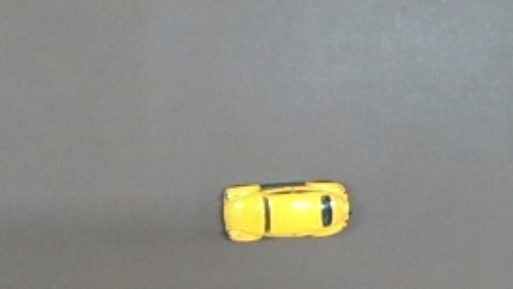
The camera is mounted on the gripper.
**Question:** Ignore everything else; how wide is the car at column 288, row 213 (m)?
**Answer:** Around 0.043 metres.

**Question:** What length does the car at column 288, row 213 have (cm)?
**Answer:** Around 10.4 centimetres.

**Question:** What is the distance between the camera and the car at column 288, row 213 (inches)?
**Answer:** Around 23.1 inches.

